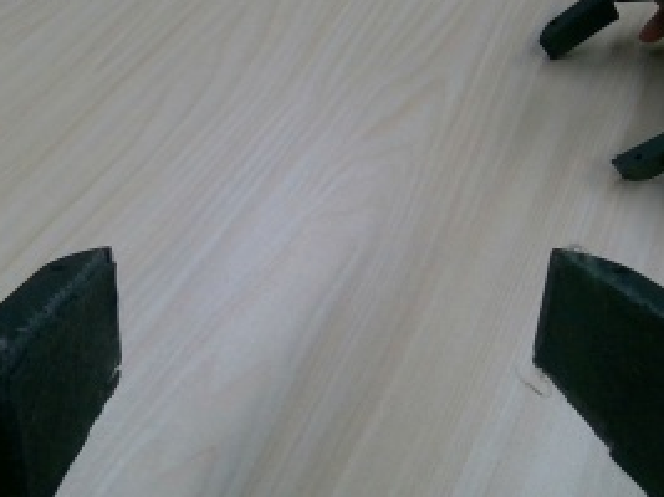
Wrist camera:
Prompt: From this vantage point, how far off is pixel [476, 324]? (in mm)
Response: The depth is 249 mm.

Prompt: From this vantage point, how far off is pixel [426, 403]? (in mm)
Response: The depth is 230 mm.

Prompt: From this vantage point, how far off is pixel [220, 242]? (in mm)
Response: The depth is 261 mm.

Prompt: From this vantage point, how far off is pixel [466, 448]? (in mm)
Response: The depth is 222 mm.

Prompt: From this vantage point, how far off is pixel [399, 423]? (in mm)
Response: The depth is 225 mm.

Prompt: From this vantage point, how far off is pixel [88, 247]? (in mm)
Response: The depth is 255 mm.

